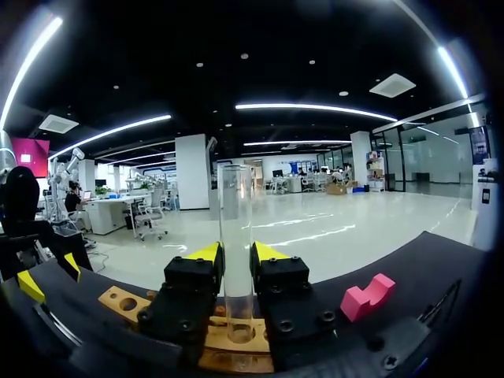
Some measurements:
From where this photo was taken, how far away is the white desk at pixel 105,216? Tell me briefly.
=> Depth: 102.3 inches.
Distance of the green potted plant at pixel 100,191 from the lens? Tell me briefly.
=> About 118.1 inches.
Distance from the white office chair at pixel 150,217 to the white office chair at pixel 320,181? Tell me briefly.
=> Roughly 212.6 inches in a straight line.
